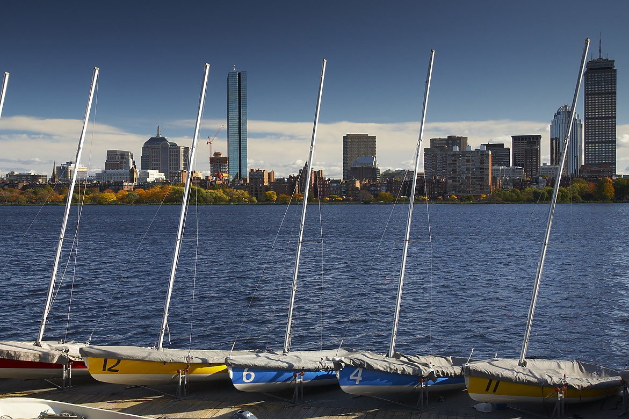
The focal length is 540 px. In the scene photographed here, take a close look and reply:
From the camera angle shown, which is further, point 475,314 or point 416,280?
point 416,280

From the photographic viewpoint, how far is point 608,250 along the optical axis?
66270 millimetres

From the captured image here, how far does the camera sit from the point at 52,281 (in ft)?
60.9

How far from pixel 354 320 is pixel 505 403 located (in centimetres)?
1823

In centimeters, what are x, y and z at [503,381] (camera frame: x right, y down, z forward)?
(479, 435, 1375)

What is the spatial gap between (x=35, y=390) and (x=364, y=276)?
33.4 metres

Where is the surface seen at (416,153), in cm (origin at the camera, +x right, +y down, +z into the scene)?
(355, -195, 1890)

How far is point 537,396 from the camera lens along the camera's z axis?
14.0 meters

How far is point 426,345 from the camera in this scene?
89.1ft

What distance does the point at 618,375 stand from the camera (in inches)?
583

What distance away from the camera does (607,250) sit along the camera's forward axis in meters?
65.8

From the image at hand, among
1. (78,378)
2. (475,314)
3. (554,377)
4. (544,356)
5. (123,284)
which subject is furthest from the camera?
(123,284)

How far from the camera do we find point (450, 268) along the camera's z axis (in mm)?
51420

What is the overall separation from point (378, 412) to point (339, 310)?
2041 cm

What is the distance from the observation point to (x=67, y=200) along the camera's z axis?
1834 centimetres

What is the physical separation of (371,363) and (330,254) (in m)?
47.7

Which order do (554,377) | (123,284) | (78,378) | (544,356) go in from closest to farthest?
(554,377) → (78,378) → (544,356) → (123,284)

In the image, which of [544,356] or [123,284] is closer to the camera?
[544,356]

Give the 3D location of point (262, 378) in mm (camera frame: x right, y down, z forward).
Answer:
(-1425, 4688, 15066)

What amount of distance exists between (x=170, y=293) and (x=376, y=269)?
3377cm

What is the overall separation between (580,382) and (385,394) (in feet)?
16.6

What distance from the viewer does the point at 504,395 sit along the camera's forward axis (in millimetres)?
13939

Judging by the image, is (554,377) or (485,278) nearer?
(554,377)
